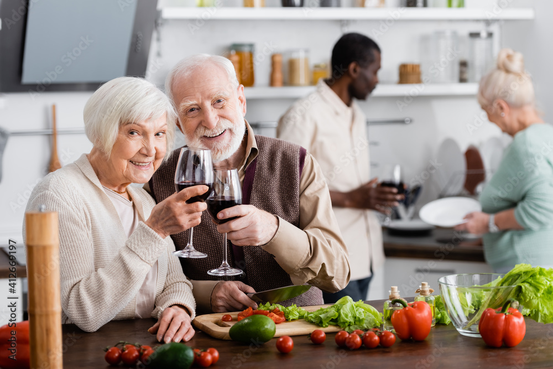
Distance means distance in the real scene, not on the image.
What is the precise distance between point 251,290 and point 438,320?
50 centimetres

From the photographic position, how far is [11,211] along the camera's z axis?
308 cm

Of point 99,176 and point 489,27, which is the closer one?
point 99,176

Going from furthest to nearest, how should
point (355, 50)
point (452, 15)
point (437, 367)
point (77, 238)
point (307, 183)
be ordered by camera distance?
point (452, 15)
point (355, 50)
point (307, 183)
point (77, 238)
point (437, 367)

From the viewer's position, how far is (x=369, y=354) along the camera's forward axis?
1223 millimetres

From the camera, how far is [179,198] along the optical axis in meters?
1.32

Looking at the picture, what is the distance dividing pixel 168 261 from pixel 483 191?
1.80 metres

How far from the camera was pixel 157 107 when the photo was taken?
1552 millimetres

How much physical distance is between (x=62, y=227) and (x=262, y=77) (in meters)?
2.22

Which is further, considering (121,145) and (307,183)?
(307,183)

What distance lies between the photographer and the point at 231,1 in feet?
11.0

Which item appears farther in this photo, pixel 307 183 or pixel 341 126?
pixel 341 126

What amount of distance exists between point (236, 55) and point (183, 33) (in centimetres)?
34

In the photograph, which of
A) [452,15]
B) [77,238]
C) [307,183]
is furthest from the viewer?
[452,15]

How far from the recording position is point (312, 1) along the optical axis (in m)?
3.39

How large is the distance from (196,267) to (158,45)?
189 centimetres

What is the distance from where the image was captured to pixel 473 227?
281cm

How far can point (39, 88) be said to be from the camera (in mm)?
3037

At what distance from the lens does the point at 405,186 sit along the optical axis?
9.41 feet

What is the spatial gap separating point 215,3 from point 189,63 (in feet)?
5.52

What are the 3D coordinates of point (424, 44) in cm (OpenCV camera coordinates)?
(92, -87, 375)

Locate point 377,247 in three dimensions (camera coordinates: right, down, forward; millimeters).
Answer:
(519, 321, 3092)

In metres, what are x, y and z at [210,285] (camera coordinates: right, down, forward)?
(-0.19, 0.29, 1.71)
